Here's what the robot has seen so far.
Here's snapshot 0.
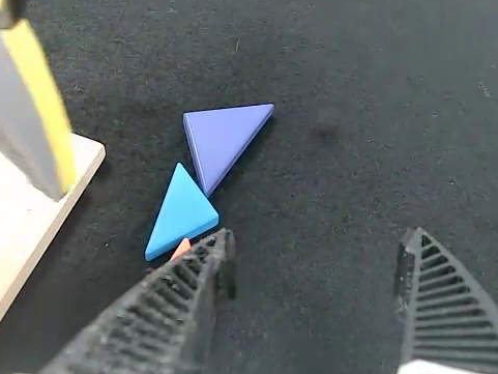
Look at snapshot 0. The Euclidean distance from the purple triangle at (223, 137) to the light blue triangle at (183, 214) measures 4.5 cm.
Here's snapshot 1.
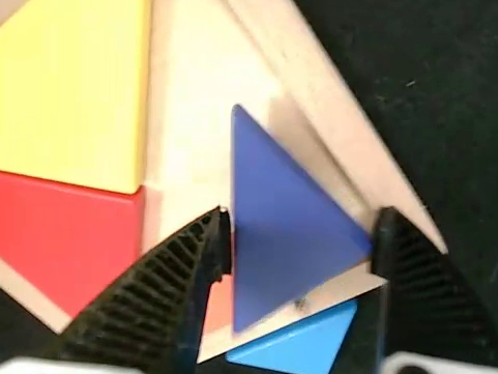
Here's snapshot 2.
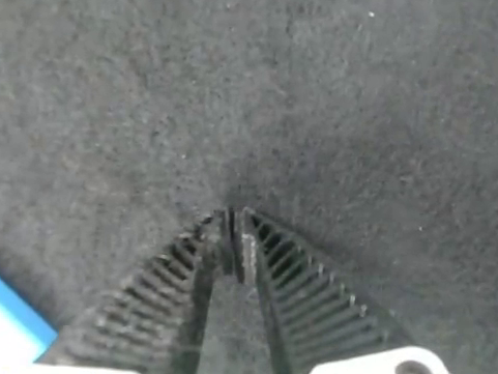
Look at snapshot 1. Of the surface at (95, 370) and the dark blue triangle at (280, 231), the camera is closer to the surface at (95, 370).
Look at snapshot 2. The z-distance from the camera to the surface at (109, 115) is 11.9 cm.
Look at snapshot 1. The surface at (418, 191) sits 13.1 cm from the camera.
